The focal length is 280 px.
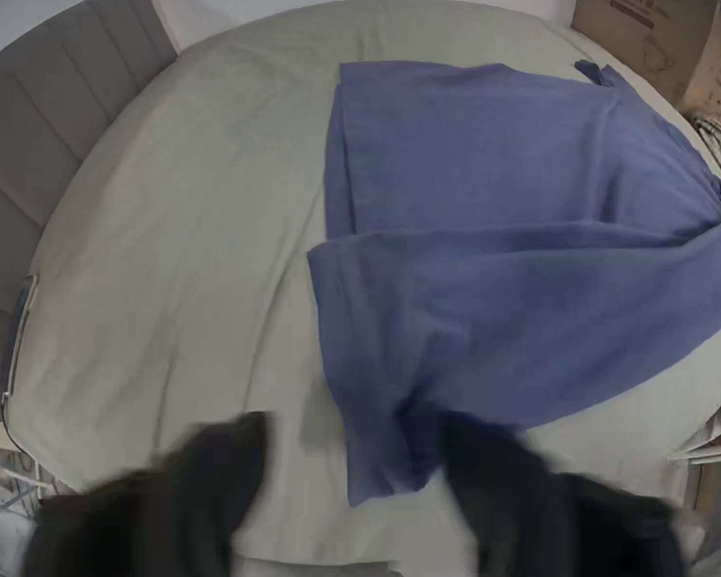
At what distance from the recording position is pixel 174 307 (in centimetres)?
15.4

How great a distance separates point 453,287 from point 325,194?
4.19 inches

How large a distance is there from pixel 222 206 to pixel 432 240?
0.156 meters

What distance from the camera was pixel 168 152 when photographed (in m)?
0.240

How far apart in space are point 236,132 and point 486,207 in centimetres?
24.2

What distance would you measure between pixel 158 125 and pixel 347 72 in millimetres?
279

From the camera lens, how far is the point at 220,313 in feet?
0.489

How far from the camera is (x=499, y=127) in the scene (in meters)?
0.236

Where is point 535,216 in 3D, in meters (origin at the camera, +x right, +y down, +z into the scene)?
(0.146, -0.060, 0.197)

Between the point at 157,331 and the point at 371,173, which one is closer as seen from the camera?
the point at 157,331

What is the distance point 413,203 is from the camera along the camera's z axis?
0.192 meters

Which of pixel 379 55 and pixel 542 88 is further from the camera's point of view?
pixel 379 55

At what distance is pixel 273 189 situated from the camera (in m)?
0.186

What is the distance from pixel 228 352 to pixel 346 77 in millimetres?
302

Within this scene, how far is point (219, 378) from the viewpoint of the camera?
0.134 meters

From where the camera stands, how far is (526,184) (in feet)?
0.687

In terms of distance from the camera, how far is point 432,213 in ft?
0.624

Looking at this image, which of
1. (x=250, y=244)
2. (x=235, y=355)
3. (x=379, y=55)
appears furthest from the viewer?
(x=379, y=55)

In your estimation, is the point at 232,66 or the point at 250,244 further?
the point at 232,66

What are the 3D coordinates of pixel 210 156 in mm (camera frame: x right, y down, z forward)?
(-141, -125, 219)

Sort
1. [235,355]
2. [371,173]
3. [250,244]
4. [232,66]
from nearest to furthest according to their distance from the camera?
[235,355] → [250,244] → [371,173] → [232,66]

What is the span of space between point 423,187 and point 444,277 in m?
0.073

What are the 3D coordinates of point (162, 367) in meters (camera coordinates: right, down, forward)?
(-0.122, 0.048, 0.139)
